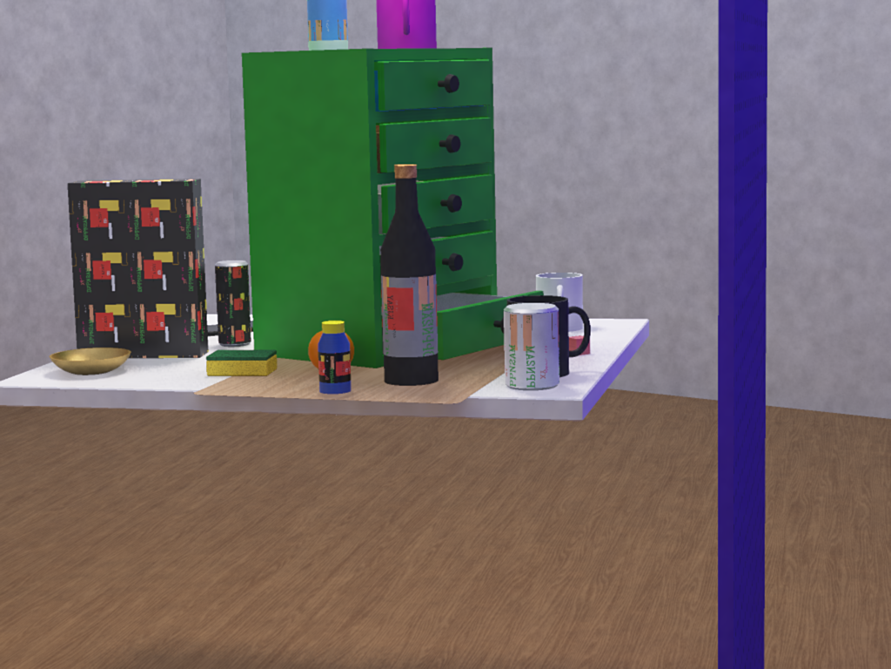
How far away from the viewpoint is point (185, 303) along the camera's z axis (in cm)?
261.2

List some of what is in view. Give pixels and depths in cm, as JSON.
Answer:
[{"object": "sponge", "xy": [241, 362], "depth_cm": 244.9}]

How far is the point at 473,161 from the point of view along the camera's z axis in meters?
2.630

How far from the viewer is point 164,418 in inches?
213.60

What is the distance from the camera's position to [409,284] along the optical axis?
2326 millimetres

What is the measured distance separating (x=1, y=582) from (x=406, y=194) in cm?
179.7

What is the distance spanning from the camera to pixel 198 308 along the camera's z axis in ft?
8.578

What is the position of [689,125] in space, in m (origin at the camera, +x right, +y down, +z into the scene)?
(0.778, -0.667, 5.429)

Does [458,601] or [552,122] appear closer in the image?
[458,601]

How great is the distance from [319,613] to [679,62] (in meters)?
2.644

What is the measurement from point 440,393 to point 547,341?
16.0 centimetres

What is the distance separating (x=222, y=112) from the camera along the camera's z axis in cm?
659.3

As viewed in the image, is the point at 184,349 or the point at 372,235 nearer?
the point at 372,235

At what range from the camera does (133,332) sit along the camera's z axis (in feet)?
8.619

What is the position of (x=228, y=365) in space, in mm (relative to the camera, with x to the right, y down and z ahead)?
(-313, 44, 2453)

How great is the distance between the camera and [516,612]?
11.176 ft

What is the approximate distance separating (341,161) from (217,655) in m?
1.151

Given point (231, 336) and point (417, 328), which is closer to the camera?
point (417, 328)
